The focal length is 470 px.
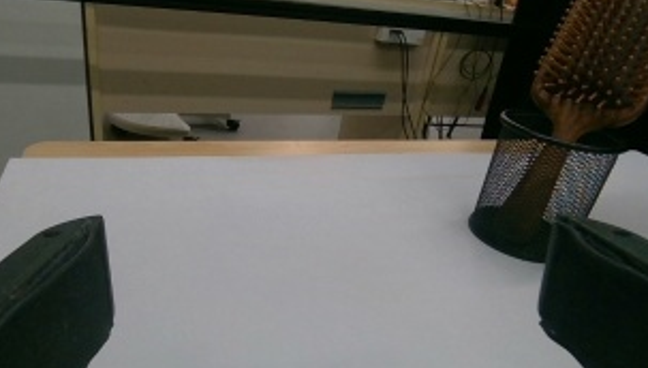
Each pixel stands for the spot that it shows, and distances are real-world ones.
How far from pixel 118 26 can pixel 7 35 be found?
286mm

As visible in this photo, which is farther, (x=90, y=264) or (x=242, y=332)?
(x=242, y=332)

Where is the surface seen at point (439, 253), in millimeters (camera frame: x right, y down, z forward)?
(88, 54, 366)

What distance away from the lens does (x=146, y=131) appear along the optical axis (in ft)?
6.15

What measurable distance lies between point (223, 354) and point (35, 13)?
1287mm

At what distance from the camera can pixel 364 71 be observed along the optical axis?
1.67 metres

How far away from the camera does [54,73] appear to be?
124.1 cm

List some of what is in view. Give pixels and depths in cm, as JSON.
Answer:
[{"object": "cup", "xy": [544, 187], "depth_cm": 36.0}]

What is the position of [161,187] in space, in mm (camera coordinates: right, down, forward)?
(-140, 3, 389)

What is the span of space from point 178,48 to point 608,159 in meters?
1.28

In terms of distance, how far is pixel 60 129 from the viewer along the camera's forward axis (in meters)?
1.30

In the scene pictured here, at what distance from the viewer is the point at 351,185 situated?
1.493ft

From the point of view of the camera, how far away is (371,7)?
150.7 cm

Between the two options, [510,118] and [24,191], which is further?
[510,118]

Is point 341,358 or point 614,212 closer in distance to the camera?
point 341,358

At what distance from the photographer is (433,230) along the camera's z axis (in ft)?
1.31

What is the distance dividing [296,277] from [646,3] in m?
0.33

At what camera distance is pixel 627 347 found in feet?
0.26
